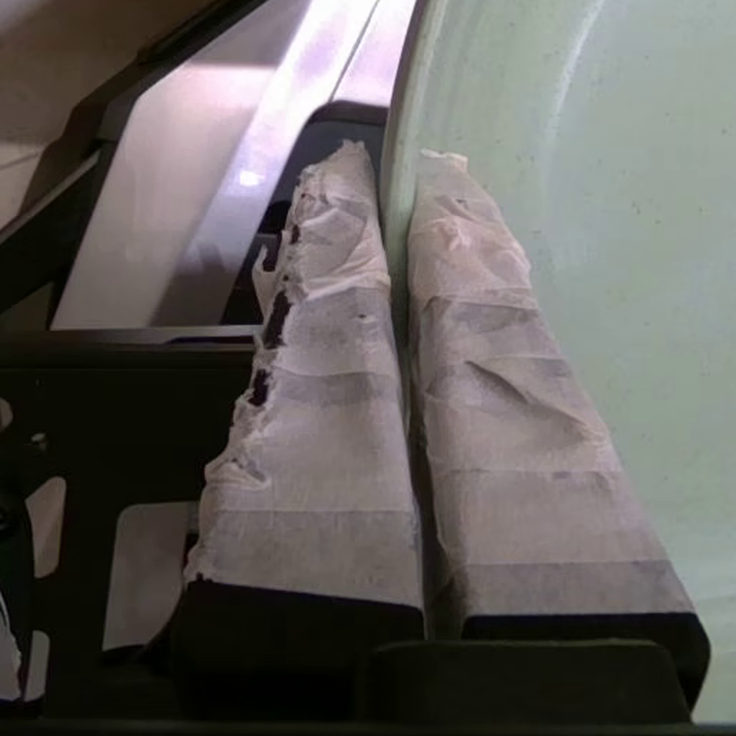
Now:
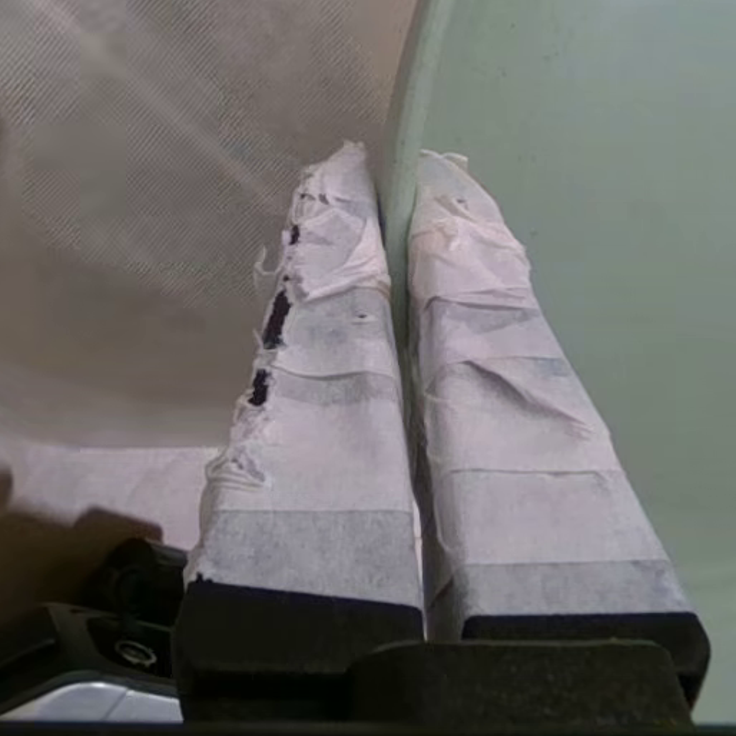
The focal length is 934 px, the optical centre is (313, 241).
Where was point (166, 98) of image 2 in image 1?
out of view
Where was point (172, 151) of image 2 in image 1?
out of view
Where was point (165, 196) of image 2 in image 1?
out of view
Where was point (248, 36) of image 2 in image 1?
out of view
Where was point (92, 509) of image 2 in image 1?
out of view
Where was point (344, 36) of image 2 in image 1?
out of view
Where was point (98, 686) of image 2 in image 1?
out of view
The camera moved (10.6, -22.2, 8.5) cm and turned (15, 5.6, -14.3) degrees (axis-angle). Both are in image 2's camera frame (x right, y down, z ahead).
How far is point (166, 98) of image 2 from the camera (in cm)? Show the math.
Same point in image 1: out of view, so can't triangulate
Depth by eye ≈ 16.5 cm
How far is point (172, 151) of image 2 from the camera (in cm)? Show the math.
Same point in image 1: out of view, so can't triangulate
Depth by eye ≈ 17.1 cm
